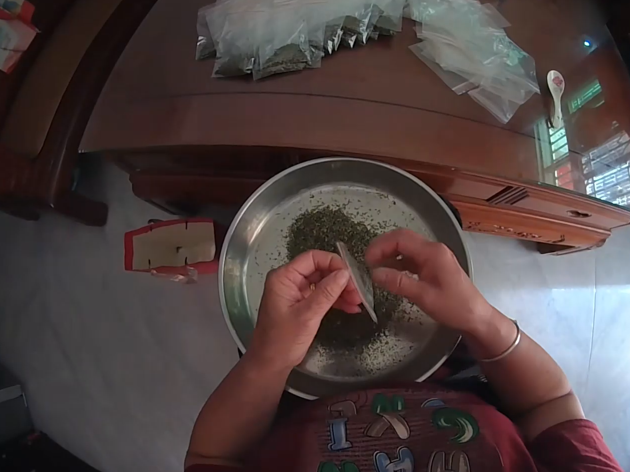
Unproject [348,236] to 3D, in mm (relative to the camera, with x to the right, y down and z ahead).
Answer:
(47, 1, 431)

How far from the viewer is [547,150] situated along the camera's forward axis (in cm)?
268.2

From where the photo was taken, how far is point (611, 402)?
726 mm

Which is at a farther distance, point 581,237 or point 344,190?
point 581,237

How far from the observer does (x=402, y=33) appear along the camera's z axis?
0.442m

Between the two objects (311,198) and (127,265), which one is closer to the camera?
(311,198)

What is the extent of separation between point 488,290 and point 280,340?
87.4 cm

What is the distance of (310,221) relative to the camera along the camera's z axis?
1.466ft

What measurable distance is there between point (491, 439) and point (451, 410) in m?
0.052

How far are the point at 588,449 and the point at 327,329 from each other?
0.334 meters

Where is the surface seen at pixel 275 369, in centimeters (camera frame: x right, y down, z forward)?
(-3.8, 11.3, 24.6)

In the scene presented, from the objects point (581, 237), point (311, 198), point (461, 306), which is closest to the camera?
point (461, 306)

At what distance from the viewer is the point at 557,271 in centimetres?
85.1

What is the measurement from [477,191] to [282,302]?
0.551 m

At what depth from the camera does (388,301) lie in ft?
1.276

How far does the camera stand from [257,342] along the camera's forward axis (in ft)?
0.810

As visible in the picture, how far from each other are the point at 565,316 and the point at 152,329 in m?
1.474

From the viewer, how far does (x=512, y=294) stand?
85.6 cm

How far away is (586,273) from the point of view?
2.791ft

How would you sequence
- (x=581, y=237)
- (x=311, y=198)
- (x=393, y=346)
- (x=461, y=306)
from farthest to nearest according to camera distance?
(x=581, y=237), (x=311, y=198), (x=393, y=346), (x=461, y=306)

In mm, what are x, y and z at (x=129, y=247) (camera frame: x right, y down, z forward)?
(-484, 22, 683)

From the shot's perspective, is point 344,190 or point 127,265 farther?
point 127,265

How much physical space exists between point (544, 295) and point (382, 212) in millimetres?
847
